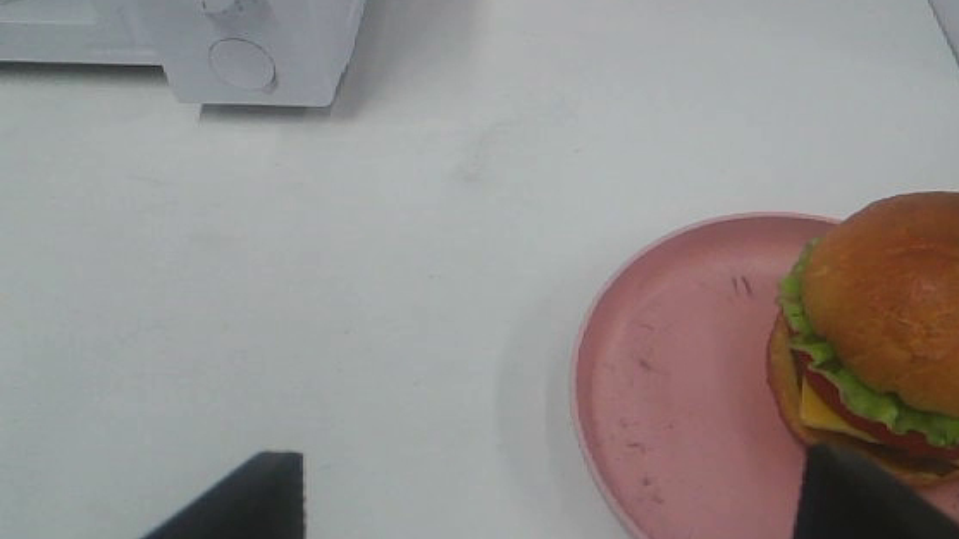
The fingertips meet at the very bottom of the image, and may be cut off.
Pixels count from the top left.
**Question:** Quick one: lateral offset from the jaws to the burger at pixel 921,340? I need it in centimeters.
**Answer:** right: 13.1 cm

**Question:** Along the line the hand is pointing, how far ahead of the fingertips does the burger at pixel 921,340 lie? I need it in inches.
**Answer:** 6.6 in

